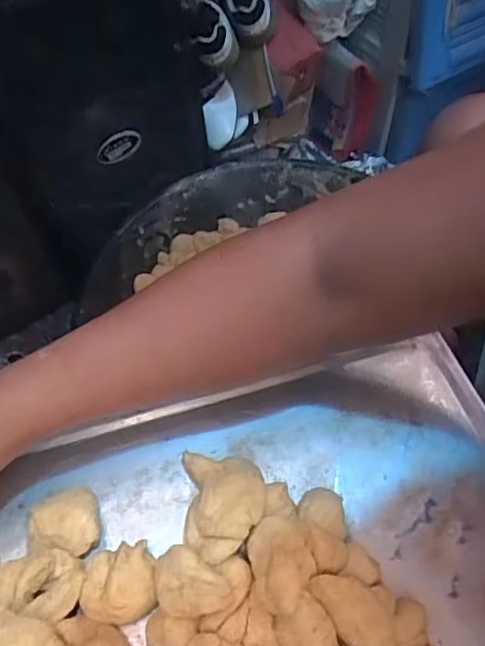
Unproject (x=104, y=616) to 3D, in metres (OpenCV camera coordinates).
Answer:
(-0.080, 0.170, 0.320)

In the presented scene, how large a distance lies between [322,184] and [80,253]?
403mm

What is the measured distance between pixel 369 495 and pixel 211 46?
2.301 ft

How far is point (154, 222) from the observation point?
0.879 meters

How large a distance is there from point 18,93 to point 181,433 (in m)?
0.518

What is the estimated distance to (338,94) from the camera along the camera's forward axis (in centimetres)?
101.2

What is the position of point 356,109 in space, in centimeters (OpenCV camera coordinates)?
(19.6, -36.9, 96.8)

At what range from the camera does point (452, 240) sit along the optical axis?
0.936 ft

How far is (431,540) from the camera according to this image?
353 mm

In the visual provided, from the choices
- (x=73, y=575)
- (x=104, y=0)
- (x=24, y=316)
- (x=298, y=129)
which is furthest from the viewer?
(x=298, y=129)

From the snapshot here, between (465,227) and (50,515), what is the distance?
299 millimetres

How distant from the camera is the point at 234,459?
1.253 feet

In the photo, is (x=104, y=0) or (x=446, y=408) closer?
(x=446, y=408)

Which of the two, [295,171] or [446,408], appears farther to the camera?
[295,171]

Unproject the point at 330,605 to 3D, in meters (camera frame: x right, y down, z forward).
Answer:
(0.047, 0.151, 0.295)

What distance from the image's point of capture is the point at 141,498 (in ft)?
1.227

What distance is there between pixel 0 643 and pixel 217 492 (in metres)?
0.137

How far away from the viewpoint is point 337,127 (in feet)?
3.507

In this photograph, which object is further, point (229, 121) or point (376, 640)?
point (229, 121)

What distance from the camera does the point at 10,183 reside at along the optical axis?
0.759m

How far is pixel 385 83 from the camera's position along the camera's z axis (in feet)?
3.062

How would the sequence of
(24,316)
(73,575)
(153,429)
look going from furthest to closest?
(24,316) → (153,429) → (73,575)

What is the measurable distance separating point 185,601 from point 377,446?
0.540 ft
